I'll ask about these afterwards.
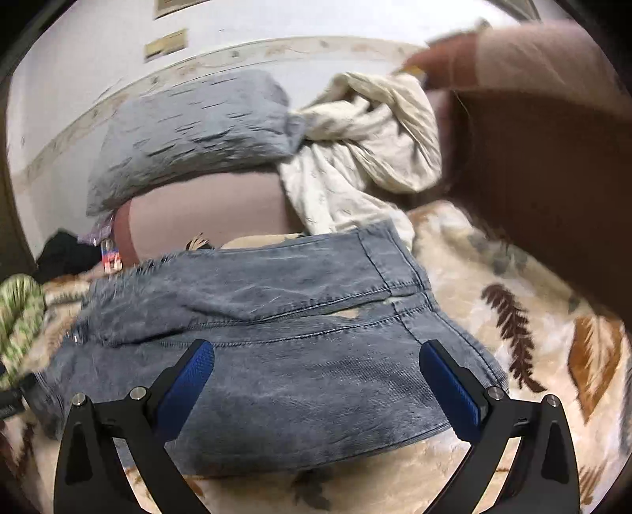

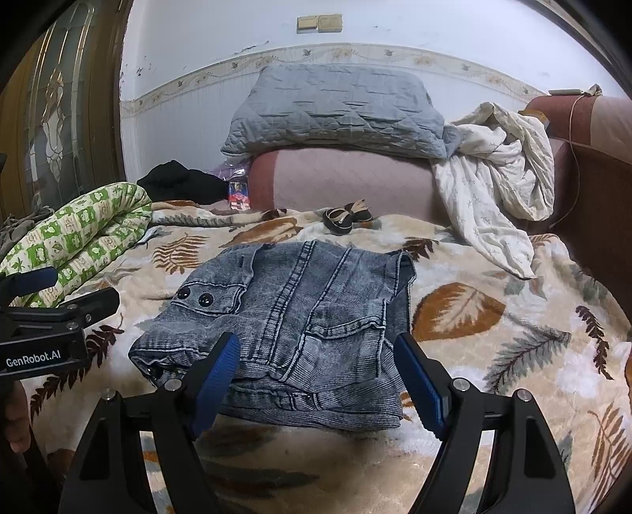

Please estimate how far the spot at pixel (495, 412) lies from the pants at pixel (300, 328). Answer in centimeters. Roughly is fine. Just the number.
15
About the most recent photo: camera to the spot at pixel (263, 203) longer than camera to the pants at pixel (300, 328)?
Yes.
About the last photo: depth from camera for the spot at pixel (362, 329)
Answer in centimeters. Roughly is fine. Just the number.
17
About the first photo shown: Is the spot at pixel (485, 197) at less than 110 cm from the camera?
Yes.
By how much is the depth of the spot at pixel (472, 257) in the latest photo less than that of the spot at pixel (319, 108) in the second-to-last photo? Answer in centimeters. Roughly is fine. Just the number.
7
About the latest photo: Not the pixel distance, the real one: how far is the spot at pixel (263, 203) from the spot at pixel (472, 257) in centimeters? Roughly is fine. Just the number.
53
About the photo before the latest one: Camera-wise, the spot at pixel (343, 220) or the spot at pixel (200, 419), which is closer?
spot at pixel (200, 419)
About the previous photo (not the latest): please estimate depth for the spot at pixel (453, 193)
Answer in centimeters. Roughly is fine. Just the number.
56
